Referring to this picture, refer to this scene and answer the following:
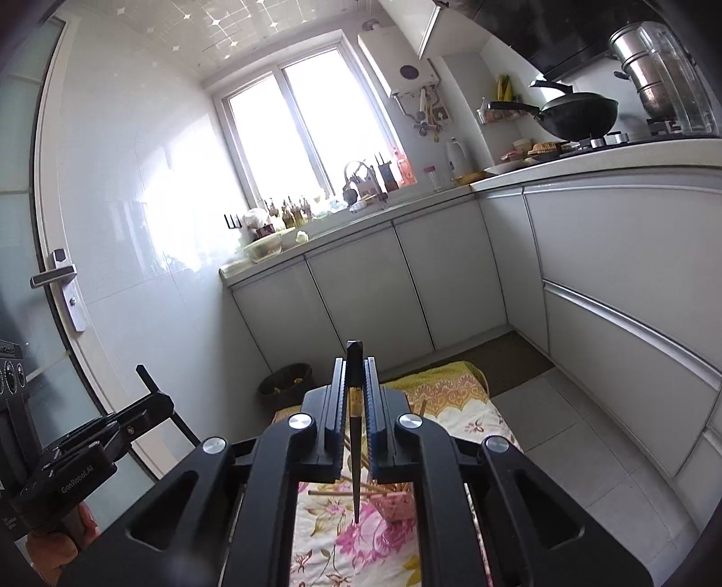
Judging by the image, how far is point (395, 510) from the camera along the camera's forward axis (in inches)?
14.17

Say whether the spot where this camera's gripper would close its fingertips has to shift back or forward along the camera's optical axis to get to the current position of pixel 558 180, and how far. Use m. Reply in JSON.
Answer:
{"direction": "forward", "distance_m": 0.392}

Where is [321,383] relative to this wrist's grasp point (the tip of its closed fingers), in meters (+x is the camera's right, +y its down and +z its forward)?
(-0.173, 0.384, 1.213)

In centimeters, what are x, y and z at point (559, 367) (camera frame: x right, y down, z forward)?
(80.6, 27.3, 86.4)

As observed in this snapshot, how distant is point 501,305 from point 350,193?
1.096 metres

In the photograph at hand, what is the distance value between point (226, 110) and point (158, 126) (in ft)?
3.082

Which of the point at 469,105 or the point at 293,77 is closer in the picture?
the point at 469,105

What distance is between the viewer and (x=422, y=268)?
1.186 meters

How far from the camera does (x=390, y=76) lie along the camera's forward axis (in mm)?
1261

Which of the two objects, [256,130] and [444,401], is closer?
[444,401]

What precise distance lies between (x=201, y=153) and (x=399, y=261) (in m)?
1.276

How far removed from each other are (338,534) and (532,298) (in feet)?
3.268

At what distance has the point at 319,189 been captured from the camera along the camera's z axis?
171.8cm

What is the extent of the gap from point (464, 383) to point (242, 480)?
2.283 feet

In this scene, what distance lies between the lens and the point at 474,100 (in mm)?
1143

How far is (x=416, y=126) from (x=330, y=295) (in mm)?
1187

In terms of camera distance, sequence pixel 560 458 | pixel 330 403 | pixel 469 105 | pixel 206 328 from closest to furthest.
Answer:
1. pixel 330 403
2. pixel 560 458
3. pixel 206 328
4. pixel 469 105

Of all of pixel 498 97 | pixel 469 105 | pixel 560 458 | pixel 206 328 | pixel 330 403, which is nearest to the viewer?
pixel 330 403

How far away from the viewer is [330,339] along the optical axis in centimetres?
128.2

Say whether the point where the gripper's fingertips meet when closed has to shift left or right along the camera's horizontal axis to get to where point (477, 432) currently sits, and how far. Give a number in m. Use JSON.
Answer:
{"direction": "right", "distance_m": 0.253}

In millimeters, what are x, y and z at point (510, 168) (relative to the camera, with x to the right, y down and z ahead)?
(700, -591, 1024)

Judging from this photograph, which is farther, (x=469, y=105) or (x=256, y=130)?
(x=256, y=130)

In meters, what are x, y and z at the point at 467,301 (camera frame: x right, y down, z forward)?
(0.517, 0.014, 1.225)

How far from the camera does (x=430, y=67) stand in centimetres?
121.1

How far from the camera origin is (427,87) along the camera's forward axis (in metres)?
1.322

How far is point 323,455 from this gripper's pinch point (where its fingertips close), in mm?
62

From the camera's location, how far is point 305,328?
1.269 metres
